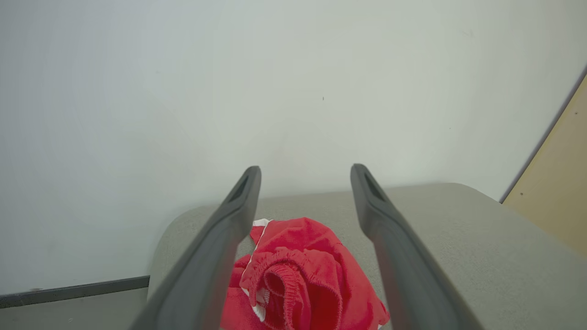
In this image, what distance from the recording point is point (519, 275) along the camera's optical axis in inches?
14.81

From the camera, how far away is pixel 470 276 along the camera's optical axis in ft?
1.18

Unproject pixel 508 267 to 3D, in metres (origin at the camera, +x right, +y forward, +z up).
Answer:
(0.395, 0.388, -0.198)

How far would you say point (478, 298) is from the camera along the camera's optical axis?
12.79 inches

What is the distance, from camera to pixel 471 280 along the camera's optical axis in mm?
352

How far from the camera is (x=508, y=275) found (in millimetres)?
372

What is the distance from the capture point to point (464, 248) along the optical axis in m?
0.41

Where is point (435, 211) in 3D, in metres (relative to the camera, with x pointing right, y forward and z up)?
(0.326, 0.503, -0.115)

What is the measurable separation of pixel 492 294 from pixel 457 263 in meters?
0.06

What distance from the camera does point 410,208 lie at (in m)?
0.50

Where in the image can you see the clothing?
(298, 275)

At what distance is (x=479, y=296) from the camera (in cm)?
32.8
